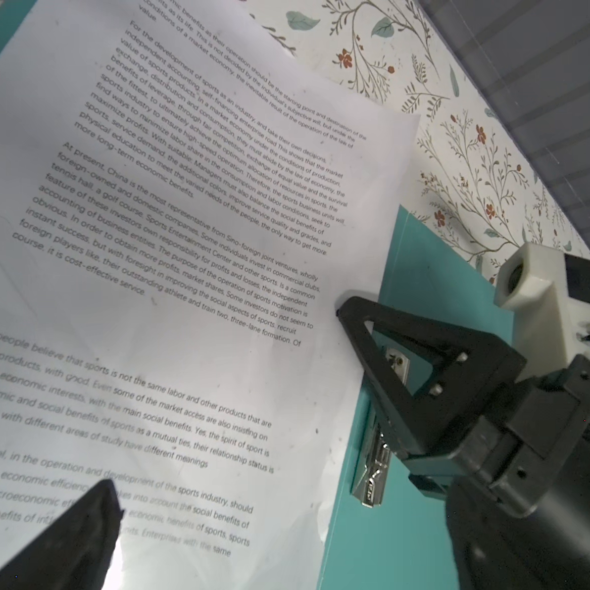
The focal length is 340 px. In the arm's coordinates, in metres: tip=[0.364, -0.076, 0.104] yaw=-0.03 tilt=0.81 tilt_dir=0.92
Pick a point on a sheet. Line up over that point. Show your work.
Sheet: at (80, 323)
Going straight down, the gripper lands at: (183, 440)
Gap right in the picture ≈ -0.048 m
Gap up in the picture ≈ 0.052 m
Picture right, in the arm's axes = (cos(yaw), sin(yaw)) = (cos(-0.03), sin(-0.03)) = (1.000, -0.030)
Picture up, in the arm's axes = (-sin(yaw), cos(yaw)) = (0.030, 1.000)
Move = gap right · picture right + gap up · picture up = -0.048 · (1.000, -0.030) + 0.052 · (0.030, 1.000) = (-0.046, 0.053) m
Goal = tip + move = (0.364, -0.076) + (-0.046, 0.053) = (0.318, -0.023) m
Length of the move = √((-0.046)² + 0.053²) = 0.070 m
Lined up before the move (within 0.02 m)? 0.070 ≥ 0.02, so no
